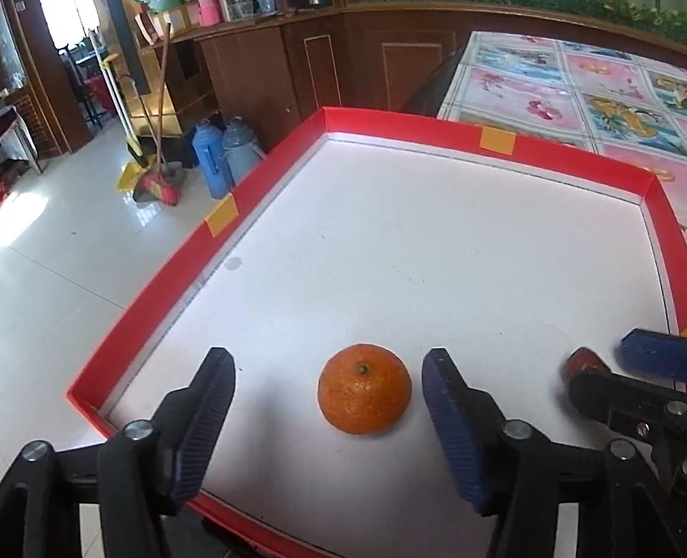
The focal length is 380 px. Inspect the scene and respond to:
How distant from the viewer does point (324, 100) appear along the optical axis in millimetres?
1411

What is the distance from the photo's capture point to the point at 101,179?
211.6cm

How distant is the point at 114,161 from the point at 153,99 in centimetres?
87.3

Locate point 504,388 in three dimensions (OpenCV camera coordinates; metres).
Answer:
(0.066, 0.045, 0.143)

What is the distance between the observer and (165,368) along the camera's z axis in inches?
6.36

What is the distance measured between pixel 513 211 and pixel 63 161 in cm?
362.1

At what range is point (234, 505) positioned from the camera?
121 millimetres

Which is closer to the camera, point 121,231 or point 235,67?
point 235,67

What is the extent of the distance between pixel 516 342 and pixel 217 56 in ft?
5.286

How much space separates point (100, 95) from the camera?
2755 mm

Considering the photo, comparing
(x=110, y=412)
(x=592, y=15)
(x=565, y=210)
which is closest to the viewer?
(x=110, y=412)

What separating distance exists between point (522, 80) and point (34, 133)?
3998 mm

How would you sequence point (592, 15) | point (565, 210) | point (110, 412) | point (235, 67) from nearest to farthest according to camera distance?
point (110, 412) < point (565, 210) < point (592, 15) < point (235, 67)

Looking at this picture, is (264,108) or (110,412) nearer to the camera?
(110,412)

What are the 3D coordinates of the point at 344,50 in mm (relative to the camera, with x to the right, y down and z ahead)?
(12, -867, 1276)

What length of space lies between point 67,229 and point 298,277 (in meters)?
2.220

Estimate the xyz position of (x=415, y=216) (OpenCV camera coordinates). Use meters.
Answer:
(0.042, -0.036, 0.218)

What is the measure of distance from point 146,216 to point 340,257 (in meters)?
1.805

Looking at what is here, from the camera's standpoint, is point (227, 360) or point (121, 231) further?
point (121, 231)

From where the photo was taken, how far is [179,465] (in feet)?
0.221

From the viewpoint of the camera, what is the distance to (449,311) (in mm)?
171

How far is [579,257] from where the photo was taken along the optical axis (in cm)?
18.7

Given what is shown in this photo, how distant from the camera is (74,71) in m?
2.483
